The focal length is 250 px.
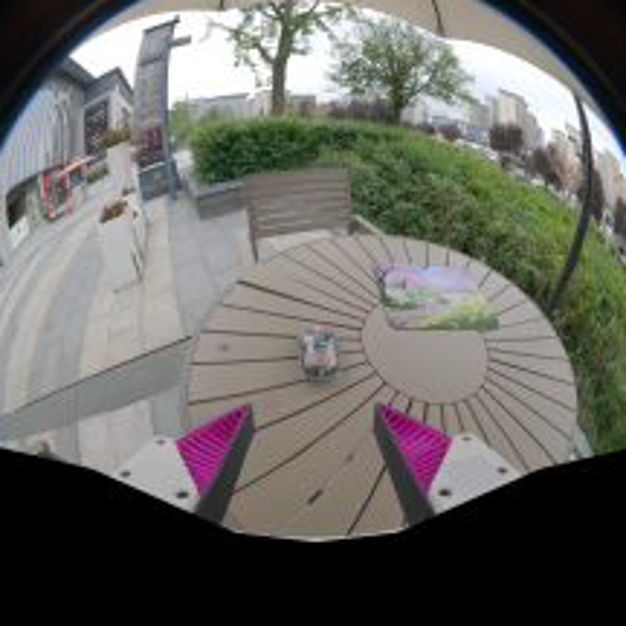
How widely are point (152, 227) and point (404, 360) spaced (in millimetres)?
3661

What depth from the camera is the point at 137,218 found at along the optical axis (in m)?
2.28

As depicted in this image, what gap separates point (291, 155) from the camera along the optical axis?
122.27 inches

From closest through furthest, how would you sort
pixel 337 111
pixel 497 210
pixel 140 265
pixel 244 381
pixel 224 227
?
1. pixel 244 381
2. pixel 497 210
3. pixel 140 265
4. pixel 224 227
5. pixel 337 111

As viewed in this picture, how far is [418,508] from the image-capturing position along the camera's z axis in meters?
0.06

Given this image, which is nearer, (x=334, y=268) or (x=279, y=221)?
(x=334, y=268)

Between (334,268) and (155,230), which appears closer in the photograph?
(334,268)

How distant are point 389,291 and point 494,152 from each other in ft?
20.38

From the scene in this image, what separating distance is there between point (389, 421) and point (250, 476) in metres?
0.22

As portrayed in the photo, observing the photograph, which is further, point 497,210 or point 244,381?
point 497,210

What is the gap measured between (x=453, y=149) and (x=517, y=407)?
375.5 cm

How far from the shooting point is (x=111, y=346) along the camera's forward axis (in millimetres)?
1370

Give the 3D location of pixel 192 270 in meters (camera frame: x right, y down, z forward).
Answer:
(-1.049, -0.366, 2.017)

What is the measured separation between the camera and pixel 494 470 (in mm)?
61

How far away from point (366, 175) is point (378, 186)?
0.17m

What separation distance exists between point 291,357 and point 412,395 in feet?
0.65

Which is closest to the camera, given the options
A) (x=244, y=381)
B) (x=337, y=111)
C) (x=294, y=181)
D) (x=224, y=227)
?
(x=244, y=381)

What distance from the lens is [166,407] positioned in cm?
111.6

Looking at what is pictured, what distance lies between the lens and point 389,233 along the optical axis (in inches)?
92.18

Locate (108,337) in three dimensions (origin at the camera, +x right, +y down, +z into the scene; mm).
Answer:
(-1536, 186, 1422)

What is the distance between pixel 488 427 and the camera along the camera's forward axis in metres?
0.29

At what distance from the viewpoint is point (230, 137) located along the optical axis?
100.38 inches

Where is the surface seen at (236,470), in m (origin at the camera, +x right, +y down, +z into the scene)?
(-0.038, 0.077, 0.102)
